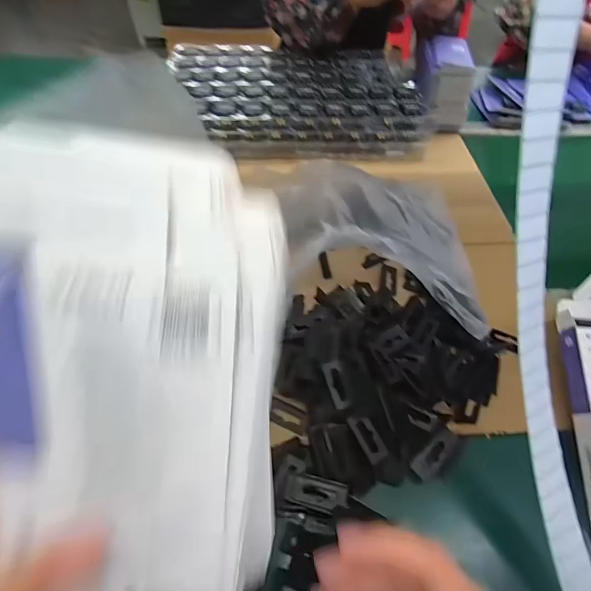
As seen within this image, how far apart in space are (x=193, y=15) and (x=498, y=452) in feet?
7.753

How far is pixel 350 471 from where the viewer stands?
368 millimetres

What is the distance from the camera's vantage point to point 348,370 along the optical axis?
39.6cm

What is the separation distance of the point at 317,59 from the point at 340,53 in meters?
0.077

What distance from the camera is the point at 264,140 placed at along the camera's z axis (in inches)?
25.80

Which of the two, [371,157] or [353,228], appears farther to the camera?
[371,157]

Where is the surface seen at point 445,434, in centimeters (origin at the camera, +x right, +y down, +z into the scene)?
(15.0, 13.7, 37.9)

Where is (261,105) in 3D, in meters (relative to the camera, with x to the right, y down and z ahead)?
(-0.057, -0.328, 0.642)

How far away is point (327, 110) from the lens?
631 mm

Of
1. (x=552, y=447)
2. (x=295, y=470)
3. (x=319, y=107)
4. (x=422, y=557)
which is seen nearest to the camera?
(x=422, y=557)

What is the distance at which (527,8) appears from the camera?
807 millimetres

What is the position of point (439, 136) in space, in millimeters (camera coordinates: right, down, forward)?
(264, -290, 655)

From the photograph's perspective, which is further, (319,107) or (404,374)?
(319,107)

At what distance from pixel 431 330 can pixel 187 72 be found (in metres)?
0.658

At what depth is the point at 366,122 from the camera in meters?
0.640

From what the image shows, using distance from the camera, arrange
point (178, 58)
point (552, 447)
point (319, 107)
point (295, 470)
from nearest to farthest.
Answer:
point (552, 447)
point (295, 470)
point (319, 107)
point (178, 58)

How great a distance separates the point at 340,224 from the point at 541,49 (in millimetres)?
225

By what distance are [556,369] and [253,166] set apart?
0.467 meters

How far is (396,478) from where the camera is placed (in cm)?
37.1

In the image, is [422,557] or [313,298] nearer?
[422,557]

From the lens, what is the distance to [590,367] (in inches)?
14.39

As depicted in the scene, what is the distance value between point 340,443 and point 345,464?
0.061ft

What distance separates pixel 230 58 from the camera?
0.786 meters
